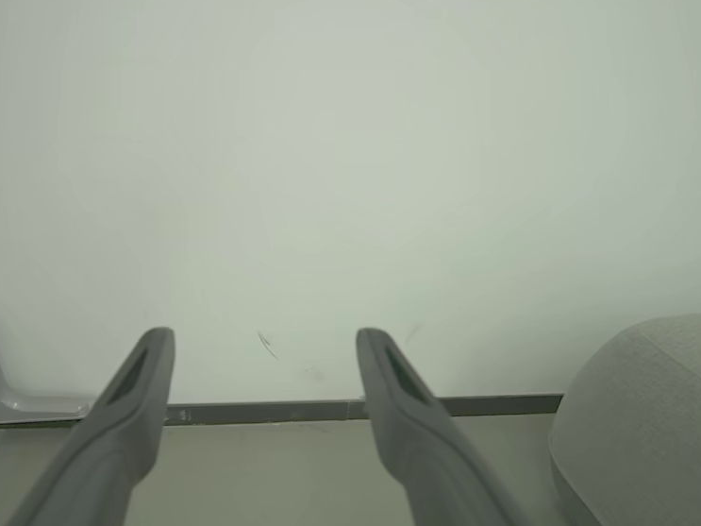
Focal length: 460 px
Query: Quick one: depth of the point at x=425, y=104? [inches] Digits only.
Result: 29.0
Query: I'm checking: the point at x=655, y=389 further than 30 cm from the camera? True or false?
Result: true
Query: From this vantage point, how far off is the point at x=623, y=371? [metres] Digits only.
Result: 0.620
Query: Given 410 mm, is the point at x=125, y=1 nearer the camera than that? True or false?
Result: false
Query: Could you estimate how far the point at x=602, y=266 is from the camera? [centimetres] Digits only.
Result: 90.1
